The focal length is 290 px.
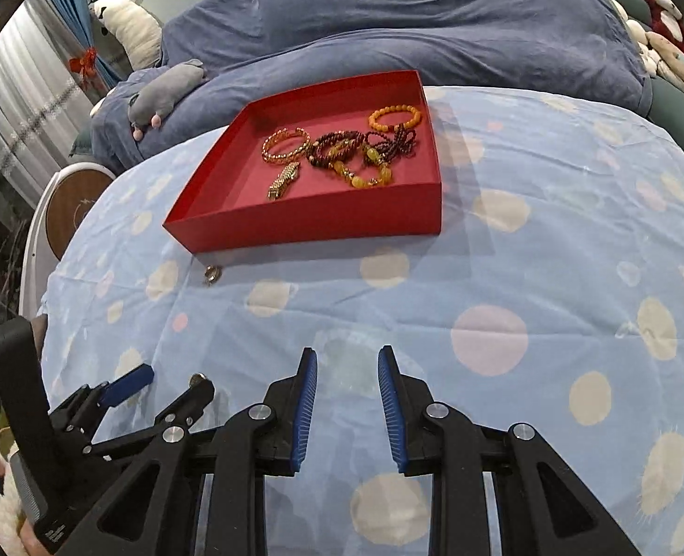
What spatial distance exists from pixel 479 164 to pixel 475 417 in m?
0.215

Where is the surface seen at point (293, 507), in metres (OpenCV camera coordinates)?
(-0.029, 0.135, 0.129)

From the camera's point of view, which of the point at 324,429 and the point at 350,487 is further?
the point at 324,429

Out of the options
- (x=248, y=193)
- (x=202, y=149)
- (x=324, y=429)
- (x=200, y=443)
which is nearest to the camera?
(x=200, y=443)

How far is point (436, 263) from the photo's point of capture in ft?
0.628

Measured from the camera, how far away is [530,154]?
0.739ft

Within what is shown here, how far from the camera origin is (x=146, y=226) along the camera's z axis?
0.344 meters

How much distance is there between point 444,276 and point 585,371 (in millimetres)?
116

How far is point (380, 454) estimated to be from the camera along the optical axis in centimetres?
13.7

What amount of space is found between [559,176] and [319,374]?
0.269 metres

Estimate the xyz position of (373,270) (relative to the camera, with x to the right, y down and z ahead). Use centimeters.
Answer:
(2.2, -0.6, 20.2)

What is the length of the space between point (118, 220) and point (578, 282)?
2.074ft

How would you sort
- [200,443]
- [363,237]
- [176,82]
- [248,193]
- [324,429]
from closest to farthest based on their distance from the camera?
[200,443] → [324,429] → [363,237] → [248,193] → [176,82]

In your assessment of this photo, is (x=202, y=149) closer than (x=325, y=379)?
No

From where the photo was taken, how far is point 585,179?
19.2 cm

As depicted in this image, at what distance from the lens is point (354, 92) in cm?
32.2

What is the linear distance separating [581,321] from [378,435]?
0.147 meters

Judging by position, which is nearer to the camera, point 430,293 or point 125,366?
point 430,293

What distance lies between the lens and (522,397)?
0.424ft

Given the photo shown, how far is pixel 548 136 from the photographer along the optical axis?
234 mm

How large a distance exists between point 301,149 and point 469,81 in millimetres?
643

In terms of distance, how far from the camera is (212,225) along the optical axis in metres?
0.225

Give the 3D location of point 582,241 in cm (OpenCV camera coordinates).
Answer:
(18.4, -3.0, 16.4)
